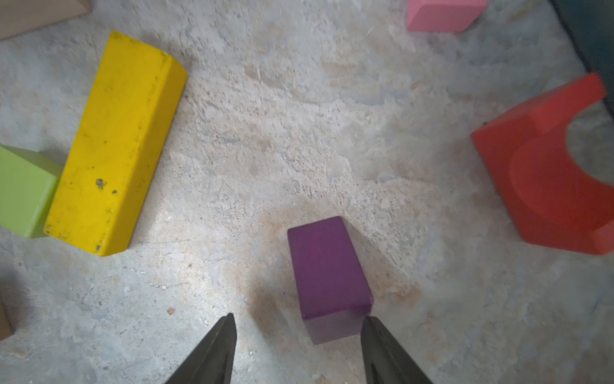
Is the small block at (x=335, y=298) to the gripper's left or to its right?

Right, no doubt.

